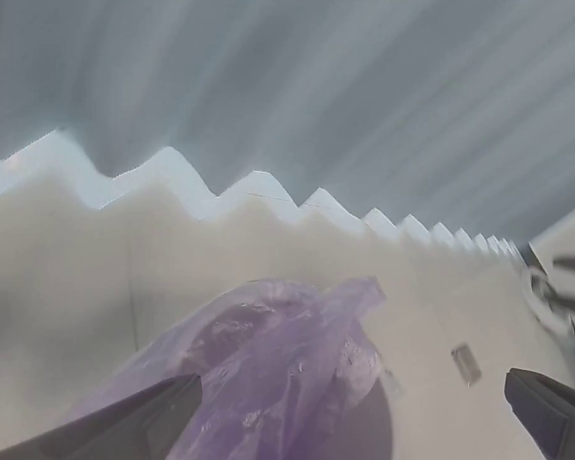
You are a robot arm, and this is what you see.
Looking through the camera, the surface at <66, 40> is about 35.2 centimeters away.
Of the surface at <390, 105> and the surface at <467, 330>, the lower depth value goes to the surface at <390, 105>.
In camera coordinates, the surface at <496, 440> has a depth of 68.6 centimeters.
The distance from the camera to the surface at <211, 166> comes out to 58.7 centimeters.
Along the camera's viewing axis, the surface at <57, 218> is 45.4 centimeters out.
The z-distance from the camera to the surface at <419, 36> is 46.1 centimeters.
